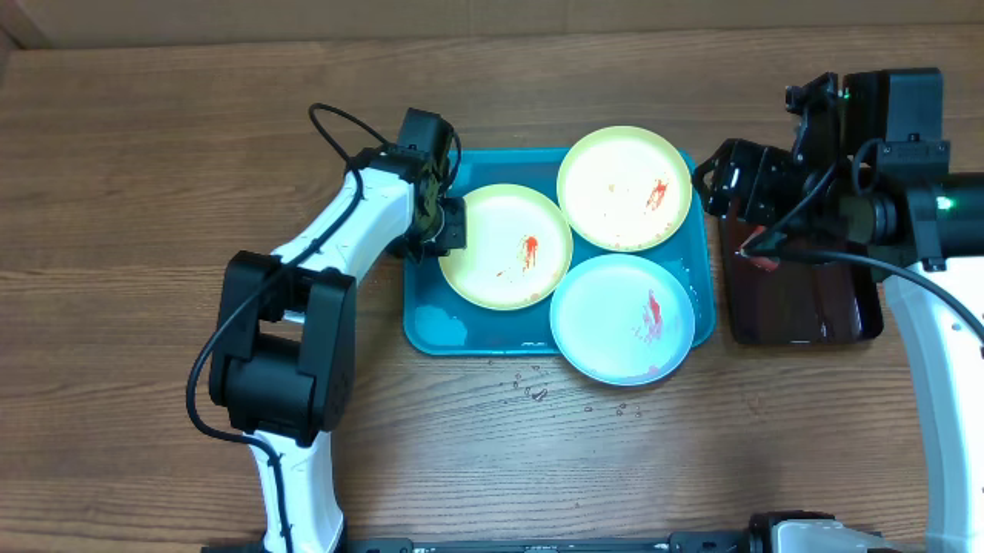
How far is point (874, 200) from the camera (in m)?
0.45
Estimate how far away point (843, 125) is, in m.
0.52
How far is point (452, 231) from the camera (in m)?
0.86
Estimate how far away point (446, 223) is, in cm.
86.0
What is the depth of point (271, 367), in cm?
51.7
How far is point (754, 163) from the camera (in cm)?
59.2
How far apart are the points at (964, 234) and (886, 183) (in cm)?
5.5
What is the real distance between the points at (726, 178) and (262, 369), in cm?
41.0
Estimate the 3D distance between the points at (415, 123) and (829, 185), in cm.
41.7
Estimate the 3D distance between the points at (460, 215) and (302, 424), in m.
0.40
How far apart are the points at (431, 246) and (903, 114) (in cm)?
52.4
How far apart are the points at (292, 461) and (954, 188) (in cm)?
50.7
